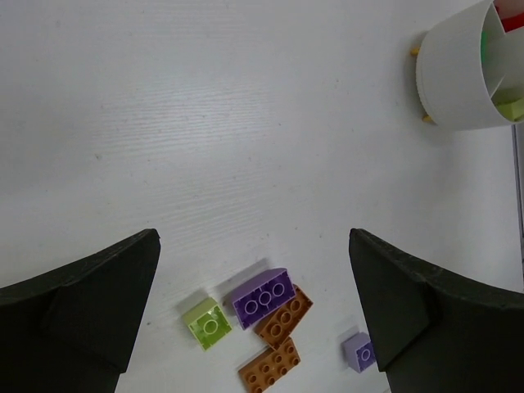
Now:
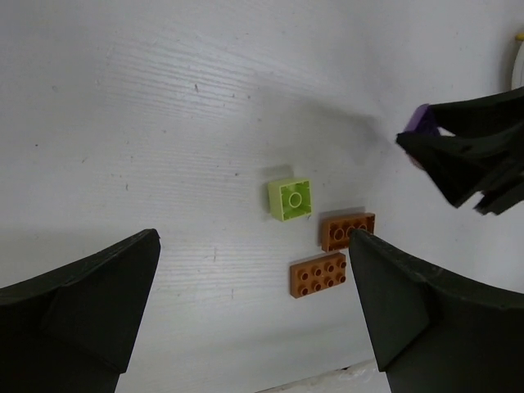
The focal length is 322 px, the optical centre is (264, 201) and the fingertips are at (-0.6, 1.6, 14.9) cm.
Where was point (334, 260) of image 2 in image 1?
[281, 349]
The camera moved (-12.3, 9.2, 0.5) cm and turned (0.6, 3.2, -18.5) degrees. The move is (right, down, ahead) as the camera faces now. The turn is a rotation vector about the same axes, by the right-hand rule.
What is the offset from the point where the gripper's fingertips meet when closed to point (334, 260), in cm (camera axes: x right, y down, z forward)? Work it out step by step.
Same point in image 1: (281, 349)
Lens distortion: small
Without the rotation = (281, 349) rotated by (-0.6, -3.2, 18.5) degrees = (215, 348)
Disparity in x = 215 - 334 = -119 px
Pixels from centre = 215 - 264 = -49 px
Depth = (focal length * move right - pixels from centre * move ahead) / disparity = (322 * (-12.3) - (-49) * 0.5) / (-119) = (-3960.6 - (-24.5)) / (-119) = -3936.1 / (-119) = 33.1 cm
Right of the camera ≈ 7.3 cm
Down from the camera ≈ 6.2 cm
From the fingertips = (right, down, depth) - fingertips = (7.3, 6.2, 33.1) - (-0.6, 1.6, 14.9) = (7.9, 4.6, 18.2) cm
Is that point where the fingertips would close? no
